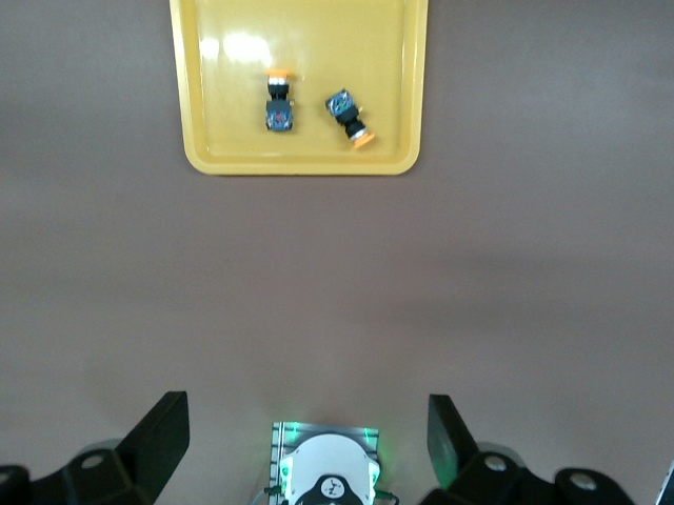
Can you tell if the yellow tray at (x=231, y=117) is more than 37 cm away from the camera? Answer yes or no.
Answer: yes
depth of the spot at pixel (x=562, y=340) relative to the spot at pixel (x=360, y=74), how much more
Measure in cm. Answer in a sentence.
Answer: Relative to the spot at pixel (x=360, y=74), the spot at pixel (x=562, y=340) is further back by 11.7 cm.
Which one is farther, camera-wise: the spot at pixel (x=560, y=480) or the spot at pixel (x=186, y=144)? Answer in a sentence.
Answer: Of the spot at pixel (x=560, y=480) and the spot at pixel (x=186, y=144), the more distant from the viewpoint is the spot at pixel (x=186, y=144).
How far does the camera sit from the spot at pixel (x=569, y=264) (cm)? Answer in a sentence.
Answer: Relative to the camera, the spot at pixel (x=569, y=264) sits at a depth of 65.3 cm.
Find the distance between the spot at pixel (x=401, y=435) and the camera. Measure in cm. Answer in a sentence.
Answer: Measured from the camera, the spot at pixel (x=401, y=435) is 74.8 cm away.
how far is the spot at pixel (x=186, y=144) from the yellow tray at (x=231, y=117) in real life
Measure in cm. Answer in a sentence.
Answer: The estimated distance from the spot at pixel (x=186, y=144) to the yellow tray at (x=231, y=117) is 7.5 cm.
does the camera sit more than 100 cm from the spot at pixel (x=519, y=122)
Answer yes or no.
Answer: no
